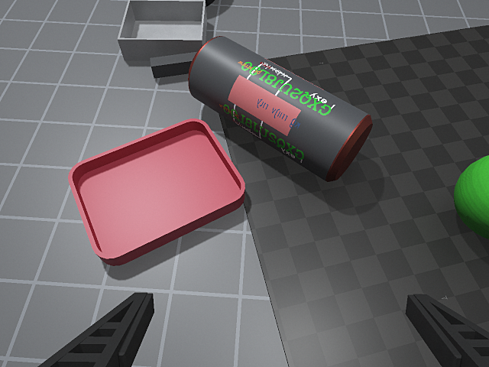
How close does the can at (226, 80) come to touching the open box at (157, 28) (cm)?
Roughly 3.3 centimeters.

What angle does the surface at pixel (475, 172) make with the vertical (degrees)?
Roughly 26 degrees.

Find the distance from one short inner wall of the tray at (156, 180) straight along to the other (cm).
Roughly 10.0 centimeters.

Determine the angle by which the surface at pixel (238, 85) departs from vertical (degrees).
Roughly 50 degrees.

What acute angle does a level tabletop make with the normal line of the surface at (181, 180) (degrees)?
Roughly 90 degrees.

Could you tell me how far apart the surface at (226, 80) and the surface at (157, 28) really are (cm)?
Roughly 15.1 centimeters.

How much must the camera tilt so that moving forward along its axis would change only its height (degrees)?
Roughly 31 degrees.

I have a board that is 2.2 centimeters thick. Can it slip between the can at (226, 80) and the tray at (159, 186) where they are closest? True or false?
False.

